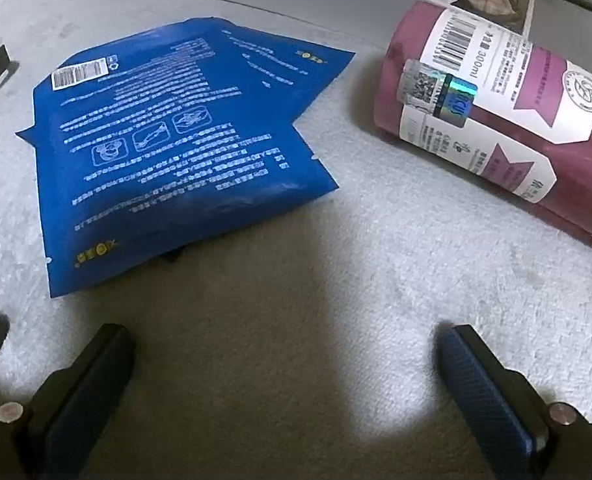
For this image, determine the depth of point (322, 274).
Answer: Around 11.9 cm.
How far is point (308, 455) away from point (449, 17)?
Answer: Around 13.9 cm.
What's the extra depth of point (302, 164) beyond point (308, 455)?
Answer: Around 4.2 cm.
